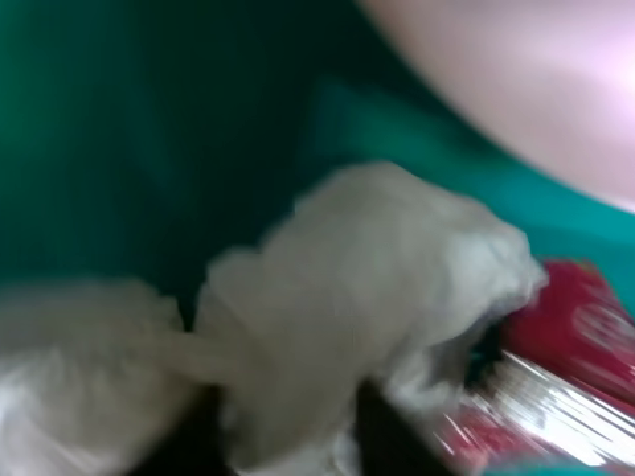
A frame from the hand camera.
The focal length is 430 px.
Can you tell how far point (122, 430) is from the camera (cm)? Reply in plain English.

8.2cm from the camera.

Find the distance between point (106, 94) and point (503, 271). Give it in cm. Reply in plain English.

Roughly 8.5cm.

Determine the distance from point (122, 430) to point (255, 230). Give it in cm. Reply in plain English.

4.8cm or so.

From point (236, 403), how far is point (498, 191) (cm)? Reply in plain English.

6.8cm

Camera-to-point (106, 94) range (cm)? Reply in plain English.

7.7cm.

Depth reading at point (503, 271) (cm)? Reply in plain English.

About 9.0cm.

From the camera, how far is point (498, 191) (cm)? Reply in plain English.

Estimated at 8.8cm.

